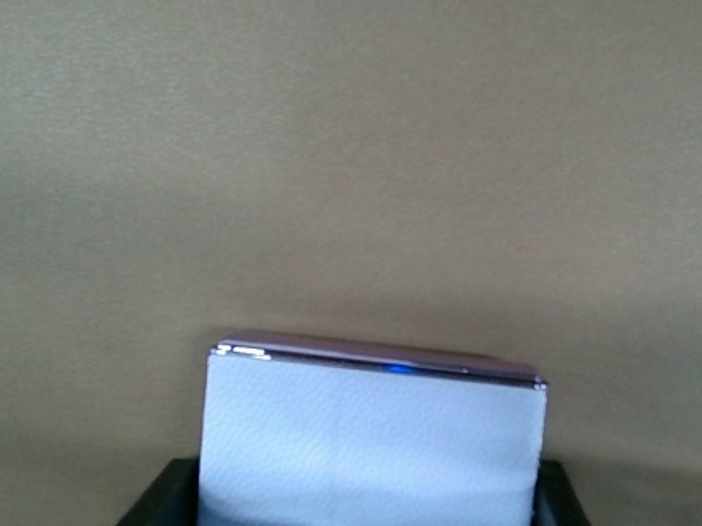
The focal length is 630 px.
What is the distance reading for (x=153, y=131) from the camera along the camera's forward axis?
151 millimetres

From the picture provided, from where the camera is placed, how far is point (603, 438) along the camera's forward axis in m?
0.15

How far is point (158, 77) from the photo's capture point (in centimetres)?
15.0

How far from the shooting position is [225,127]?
0.15 metres

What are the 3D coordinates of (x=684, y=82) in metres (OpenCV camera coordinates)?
(0.079, -0.043, 0.141)

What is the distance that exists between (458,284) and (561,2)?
70mm

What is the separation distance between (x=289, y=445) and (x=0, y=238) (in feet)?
0.28

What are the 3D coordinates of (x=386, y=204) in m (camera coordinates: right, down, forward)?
(0.009, -0.014, 0.148)

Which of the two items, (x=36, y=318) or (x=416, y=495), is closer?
(x=416, y=495)

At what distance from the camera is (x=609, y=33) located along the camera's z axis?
14.2 cm

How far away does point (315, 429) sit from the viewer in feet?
0.44

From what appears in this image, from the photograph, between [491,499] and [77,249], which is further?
[77,249]

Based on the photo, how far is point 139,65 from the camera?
15.0 centimetres

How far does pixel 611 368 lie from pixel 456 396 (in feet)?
0.14

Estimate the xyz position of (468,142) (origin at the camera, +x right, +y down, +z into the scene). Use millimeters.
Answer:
(28, -28, 146)

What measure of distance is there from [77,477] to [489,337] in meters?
0.10

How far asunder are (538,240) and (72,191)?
11.0cm

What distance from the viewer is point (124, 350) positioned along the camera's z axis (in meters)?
0.15

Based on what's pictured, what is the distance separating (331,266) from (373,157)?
0.090 ft

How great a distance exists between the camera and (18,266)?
0.15 m
